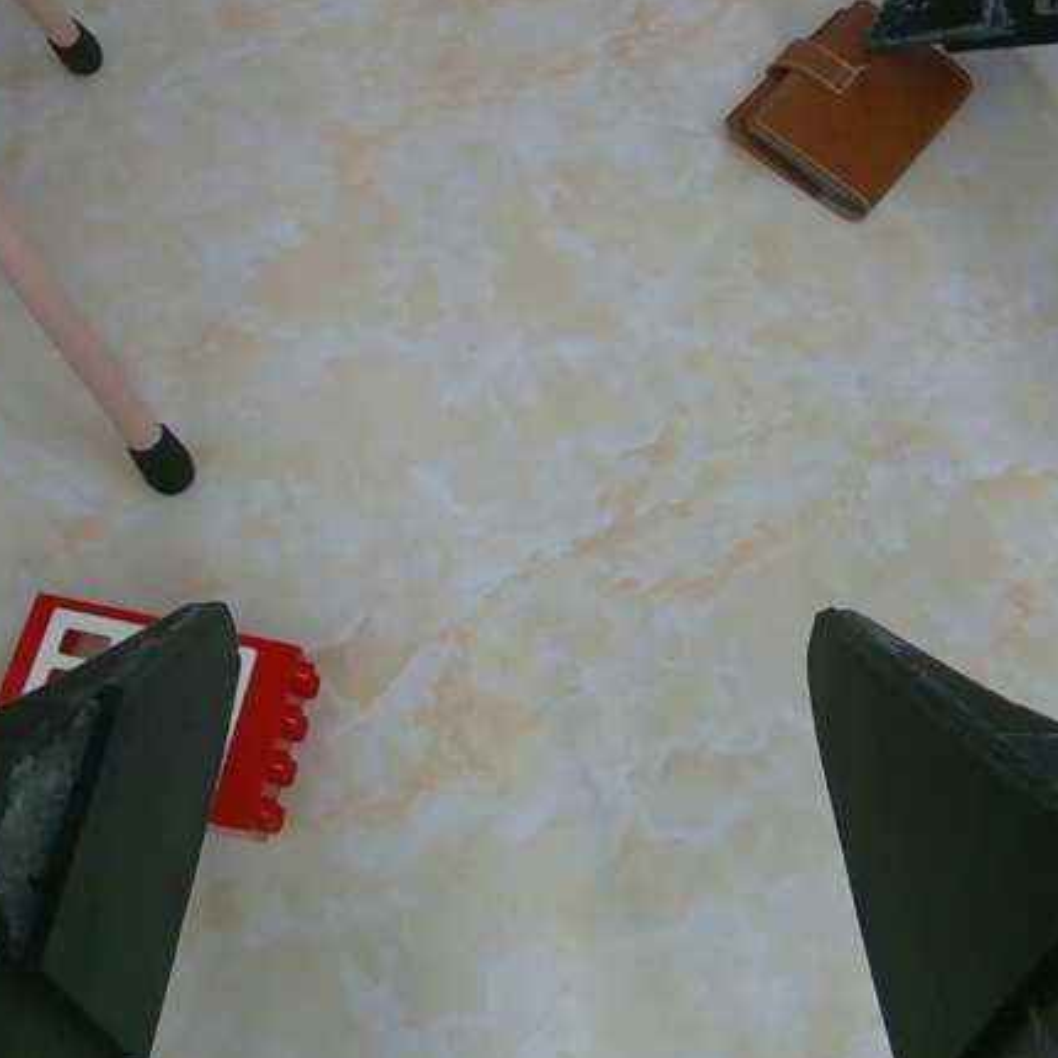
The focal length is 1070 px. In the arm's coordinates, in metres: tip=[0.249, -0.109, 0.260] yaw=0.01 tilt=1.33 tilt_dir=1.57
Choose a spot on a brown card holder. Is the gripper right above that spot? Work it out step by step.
Brown card holder: at (840, 119)
Where the gripper would land: (484, 873)
Gap right in the image: about 0.160 m
Gap up in the image: about 0.332 m
Image right, in the arm's axes = (cos(yaw), sin(yaw)) = (cos(0.01), sin(0.01)) = (1.000, 0.010)
Image up, in the arm's axes = (-sin(yaw), cos(yaw)) = (-0.010, 1.000)
Move = gap right * image right + gap up * image up = 0.160 * (1.000, 0.010) + 0.332 * (-0.010, 1.000) = (0.157, 0.334) m
New position = tip + move = (0.249, -0.109) + (0.157, 0.334) = (0.406, 0.225) m
Length of the move = sqrt(0.157^2 + 0.334^2) = 0.369 m
Lined up (within 0.02 m)? 0.369 >= 0.02, so no
